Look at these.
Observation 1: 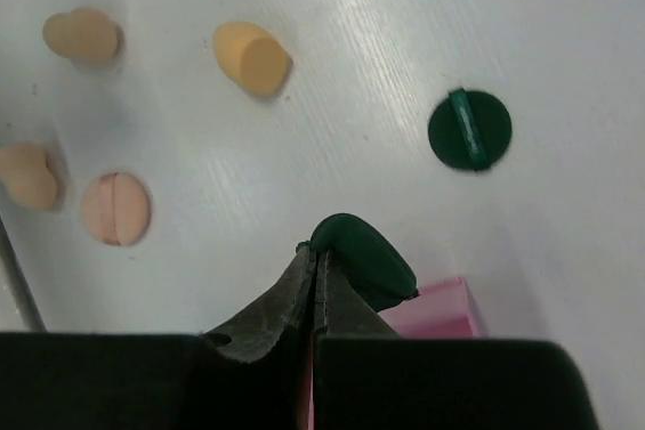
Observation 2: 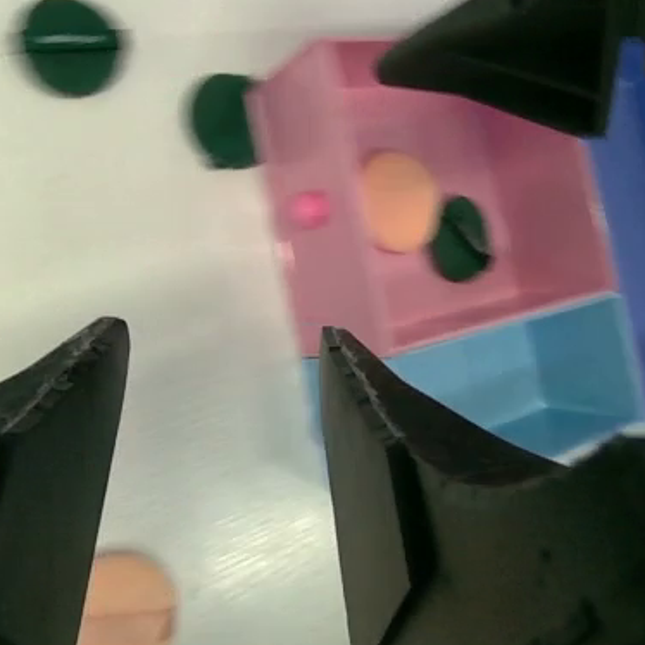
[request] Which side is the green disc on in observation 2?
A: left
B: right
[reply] A: left
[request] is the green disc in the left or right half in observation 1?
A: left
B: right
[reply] B: right
